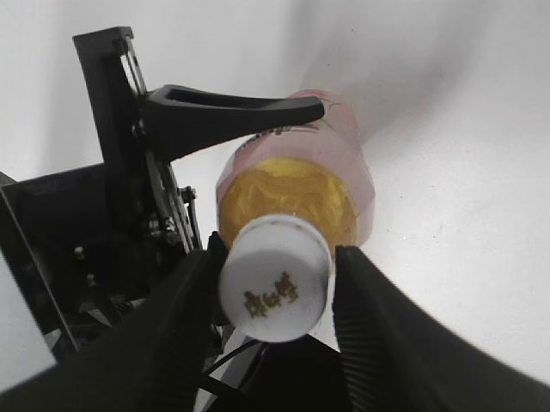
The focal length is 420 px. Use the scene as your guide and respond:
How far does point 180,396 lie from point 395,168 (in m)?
0.25

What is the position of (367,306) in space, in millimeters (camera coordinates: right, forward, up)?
(19, 87, -24)

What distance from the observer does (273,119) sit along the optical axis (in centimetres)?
17.6

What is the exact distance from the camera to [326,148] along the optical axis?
0.17m

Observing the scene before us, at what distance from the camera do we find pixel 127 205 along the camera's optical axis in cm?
16.7

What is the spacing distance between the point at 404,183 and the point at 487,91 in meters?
0.08

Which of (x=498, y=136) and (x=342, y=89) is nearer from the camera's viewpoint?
(x=498, y=136)

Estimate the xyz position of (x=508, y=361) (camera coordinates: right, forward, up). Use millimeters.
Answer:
(164, 302, -122)

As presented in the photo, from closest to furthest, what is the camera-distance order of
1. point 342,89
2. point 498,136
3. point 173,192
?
point 173,192 < point 498,136 < point 342,89

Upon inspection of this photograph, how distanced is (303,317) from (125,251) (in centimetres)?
8.7

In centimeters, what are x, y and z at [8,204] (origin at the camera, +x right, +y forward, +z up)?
(-9.5, 15.1, -0.5)

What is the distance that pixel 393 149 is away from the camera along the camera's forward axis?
303mm

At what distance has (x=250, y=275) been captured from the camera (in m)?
0.11

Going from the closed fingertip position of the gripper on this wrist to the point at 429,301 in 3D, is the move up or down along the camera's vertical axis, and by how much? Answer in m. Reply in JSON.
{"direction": "down", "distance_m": 0.058}

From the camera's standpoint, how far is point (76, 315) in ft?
0.57

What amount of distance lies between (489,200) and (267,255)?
223 mm

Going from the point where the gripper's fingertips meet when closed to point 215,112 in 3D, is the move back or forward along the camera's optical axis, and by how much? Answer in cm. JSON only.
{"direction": "forward", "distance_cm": 4.7}

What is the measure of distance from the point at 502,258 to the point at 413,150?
9.4cm

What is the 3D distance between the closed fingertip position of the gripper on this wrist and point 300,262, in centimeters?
1.3

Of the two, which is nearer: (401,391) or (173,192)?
(401,391)

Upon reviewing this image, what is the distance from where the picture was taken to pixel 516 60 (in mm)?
257

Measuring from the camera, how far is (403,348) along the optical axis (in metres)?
0.07

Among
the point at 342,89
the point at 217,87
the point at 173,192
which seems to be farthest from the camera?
the point at 217,87

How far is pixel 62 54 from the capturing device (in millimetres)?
430

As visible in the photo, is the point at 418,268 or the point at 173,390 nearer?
the point at 173,390

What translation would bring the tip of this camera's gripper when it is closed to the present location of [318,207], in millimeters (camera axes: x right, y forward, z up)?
(16, 32, 19)

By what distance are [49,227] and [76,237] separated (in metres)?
0.01
